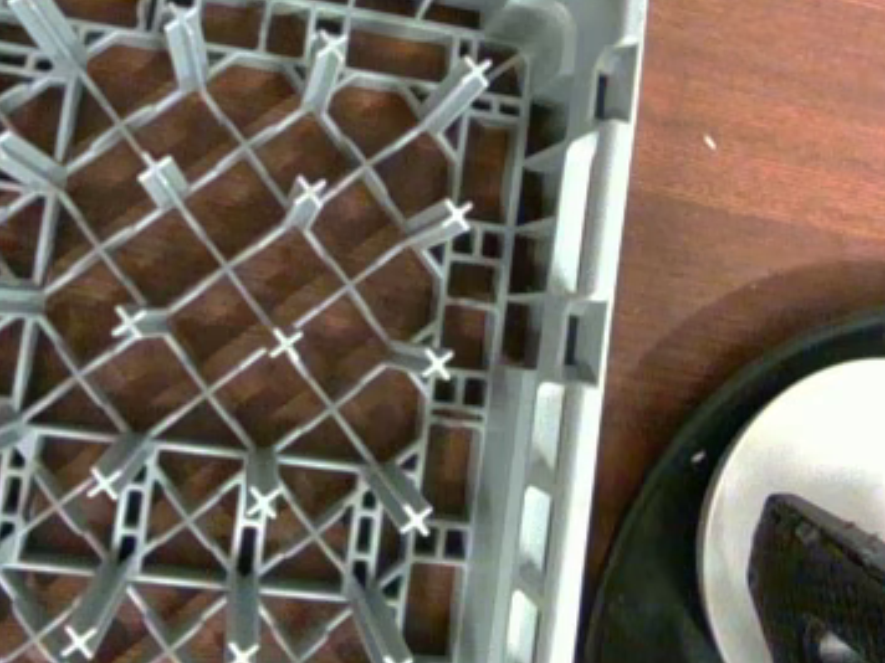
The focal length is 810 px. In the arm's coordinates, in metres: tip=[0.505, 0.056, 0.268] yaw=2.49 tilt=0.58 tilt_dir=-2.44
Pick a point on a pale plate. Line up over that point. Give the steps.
Pale plate: pixel (881, 438)
Going straight down, the gripper lands at: (279, 395)
Gap right in the image ≈ 0.293 m
Gap up in the image ≈ -0.022 m
Image right, in the arm's axes = (cos(yaw), sin(yaw)) = (cos(2.49), sin(2.49)) = (-0.795, 0.606)
Image up, in the arm's axes = (-sin(yaw), cos(yaw)) = (-0.606, -0.795)
Move = gap right * image right + gap up * image up = 0.293 * (-0.795, 0.606) + (-0.022) * (-0.606, -0.795) = (-0.220, 0.195) m
Target = tip + move = (0.505, 0.056) + (-0.220, 0.195) = (0.285, 0.251) m
Distance to move = sqrt((-0.220)^2 + 0.195^2) = 0.294 m
Lined up before the move (within 0.02 m)? 0.294 >= 0.02, so no
